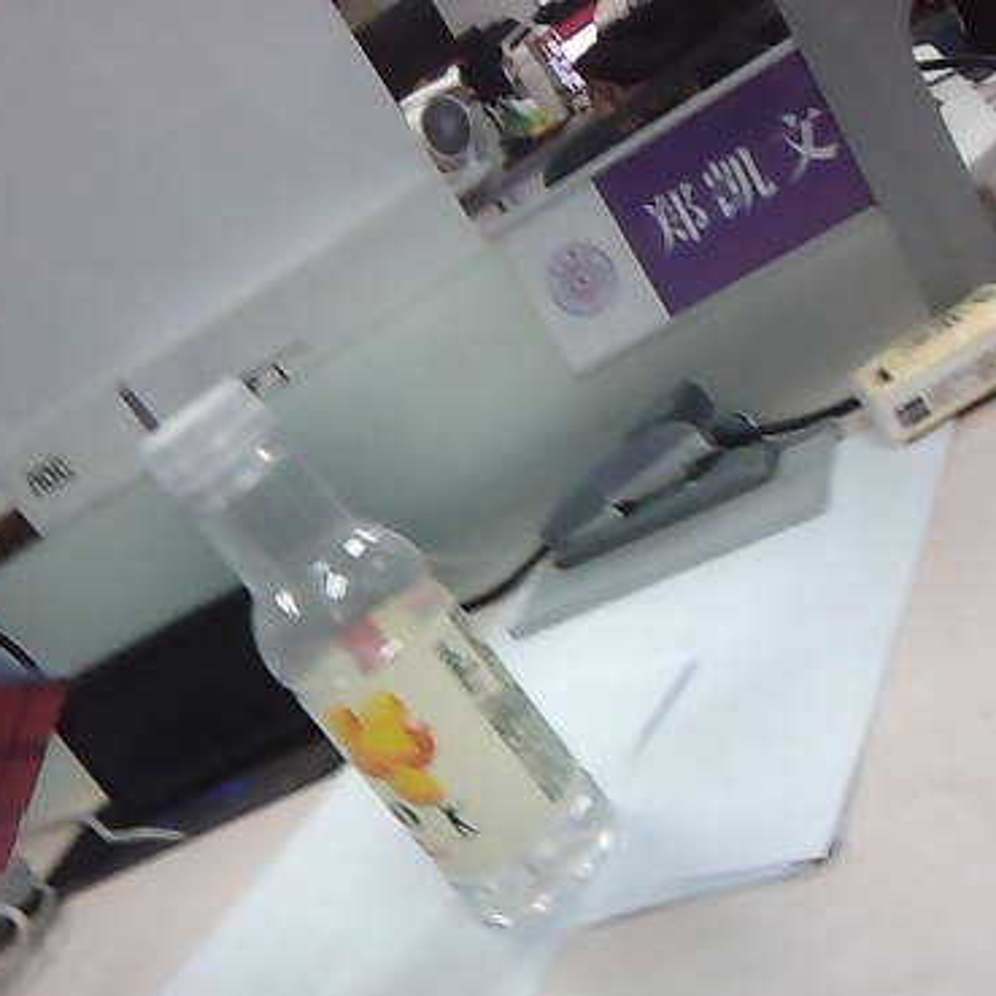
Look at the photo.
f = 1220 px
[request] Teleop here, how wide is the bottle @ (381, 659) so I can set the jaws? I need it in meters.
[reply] 0.060 m
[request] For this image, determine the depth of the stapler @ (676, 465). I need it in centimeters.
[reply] 63.4 cm
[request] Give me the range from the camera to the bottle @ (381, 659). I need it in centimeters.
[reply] 39.0 cm
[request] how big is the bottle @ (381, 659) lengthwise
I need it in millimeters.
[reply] 202 mm
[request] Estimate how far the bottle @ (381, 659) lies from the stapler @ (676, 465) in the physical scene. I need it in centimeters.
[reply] 28.9 cm
